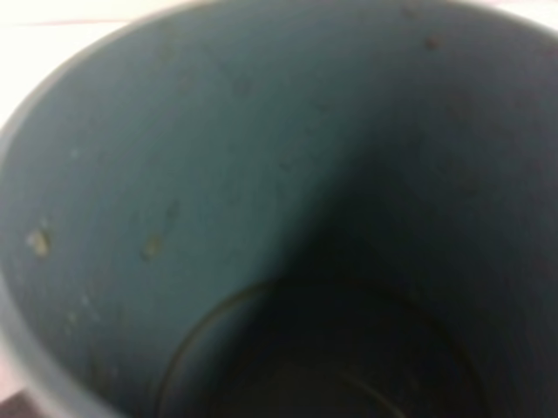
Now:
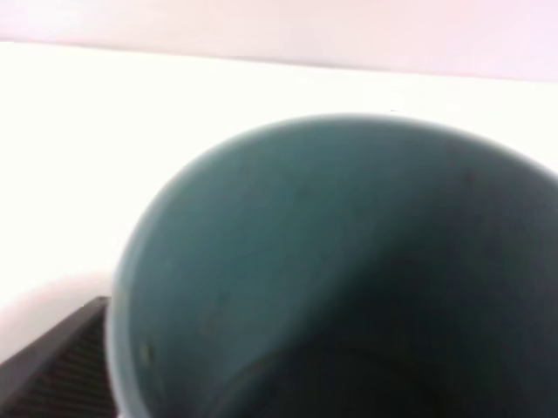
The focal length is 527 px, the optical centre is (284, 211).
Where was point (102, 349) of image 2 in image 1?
on the gripper
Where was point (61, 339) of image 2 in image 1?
on the gripper
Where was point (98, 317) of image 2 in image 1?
on the gripper
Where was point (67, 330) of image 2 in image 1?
on the gripper
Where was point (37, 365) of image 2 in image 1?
on the gripper
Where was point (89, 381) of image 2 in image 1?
on the gripper
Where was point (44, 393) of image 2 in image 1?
on the gripper
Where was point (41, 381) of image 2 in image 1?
on the gripper
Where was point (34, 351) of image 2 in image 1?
on the gripper
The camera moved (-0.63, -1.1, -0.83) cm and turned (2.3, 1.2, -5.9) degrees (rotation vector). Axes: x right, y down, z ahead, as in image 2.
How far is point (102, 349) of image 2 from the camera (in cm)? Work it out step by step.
In image 1: it moves with the camera, so can't triangulate
Estimated depth ≈ 10.7 cm
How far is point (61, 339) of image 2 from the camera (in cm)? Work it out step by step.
In image 1: it moves with the camera, so can't triangulate
Estimated depth ≈ 9.9 cm
